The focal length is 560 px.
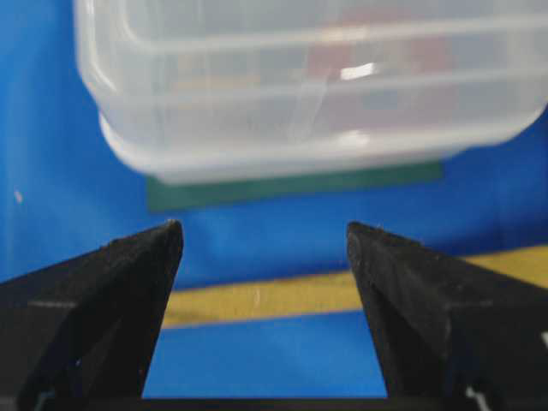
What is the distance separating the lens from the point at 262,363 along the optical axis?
275 millimetres

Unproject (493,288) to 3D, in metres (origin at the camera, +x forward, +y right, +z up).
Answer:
(0.097, 0.039, -0.013)

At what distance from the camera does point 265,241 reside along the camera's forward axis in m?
0.286

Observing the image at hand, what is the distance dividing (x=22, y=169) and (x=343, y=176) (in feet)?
0.548

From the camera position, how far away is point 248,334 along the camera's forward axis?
0.277 m

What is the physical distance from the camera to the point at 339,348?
0.278m

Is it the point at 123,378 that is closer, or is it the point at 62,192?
the point at 123,378

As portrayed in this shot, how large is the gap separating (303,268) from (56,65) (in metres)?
0.171

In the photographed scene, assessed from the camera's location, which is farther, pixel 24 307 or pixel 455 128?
pixel 455 128

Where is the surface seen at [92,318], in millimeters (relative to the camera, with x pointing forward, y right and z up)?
(98, -31, -18)

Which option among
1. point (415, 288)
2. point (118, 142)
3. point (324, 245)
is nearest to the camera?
point (415, 288)

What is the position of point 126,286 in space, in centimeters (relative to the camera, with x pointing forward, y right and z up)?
(11.4, -2.9, -1.5)

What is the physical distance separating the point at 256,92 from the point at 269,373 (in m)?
0.155

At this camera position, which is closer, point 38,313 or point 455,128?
point 38,313

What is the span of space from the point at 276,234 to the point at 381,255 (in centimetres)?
15.8

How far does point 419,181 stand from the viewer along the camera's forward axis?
294 millimetres

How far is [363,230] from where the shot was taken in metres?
0.147

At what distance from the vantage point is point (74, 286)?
0.328ft

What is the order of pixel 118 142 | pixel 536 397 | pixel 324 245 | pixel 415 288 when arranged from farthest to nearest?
1. pixel 324 245
2. pixel 118 142
3. pixel 415 288
4. pixel 536 397

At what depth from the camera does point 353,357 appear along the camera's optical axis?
0.277 metres

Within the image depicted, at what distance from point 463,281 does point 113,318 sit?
0.067 m

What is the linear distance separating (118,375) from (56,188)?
19.2 cm

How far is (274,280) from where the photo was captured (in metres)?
0.279
